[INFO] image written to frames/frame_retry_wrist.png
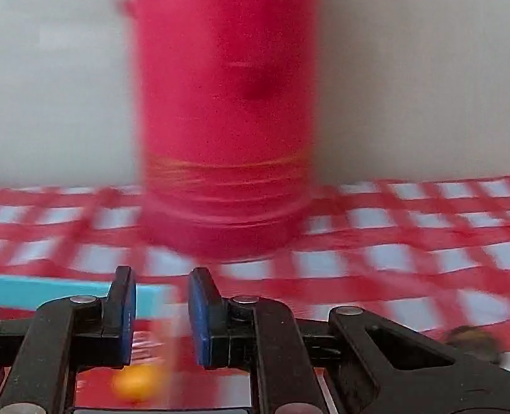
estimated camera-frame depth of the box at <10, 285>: 226mm
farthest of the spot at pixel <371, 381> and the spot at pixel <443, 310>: the spot at pixel <443, 310>
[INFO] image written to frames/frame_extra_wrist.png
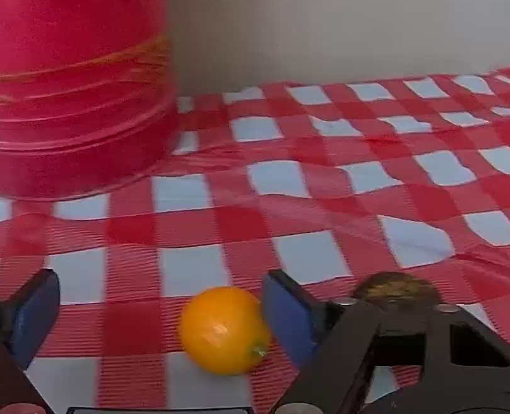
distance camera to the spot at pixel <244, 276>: 209mm
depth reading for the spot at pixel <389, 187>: 264mm
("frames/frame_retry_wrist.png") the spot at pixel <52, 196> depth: 422mm
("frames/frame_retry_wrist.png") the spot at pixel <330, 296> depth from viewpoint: 314mm
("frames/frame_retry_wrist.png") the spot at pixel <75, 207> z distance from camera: 404mm
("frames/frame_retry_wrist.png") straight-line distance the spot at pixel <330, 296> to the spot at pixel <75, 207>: 238mm
